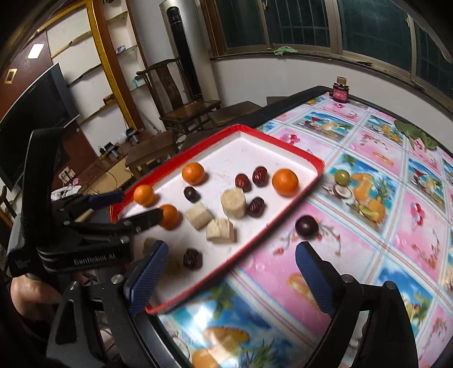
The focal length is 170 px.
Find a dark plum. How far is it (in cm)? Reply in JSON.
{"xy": [306, 226], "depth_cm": 18.2}
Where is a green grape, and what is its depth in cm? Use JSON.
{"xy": [342, 177], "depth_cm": 22.3}
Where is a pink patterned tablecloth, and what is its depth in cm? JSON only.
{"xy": [368, 226], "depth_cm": 17.8}
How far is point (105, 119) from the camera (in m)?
1.378
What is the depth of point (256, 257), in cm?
18.9
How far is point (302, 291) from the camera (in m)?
0.151
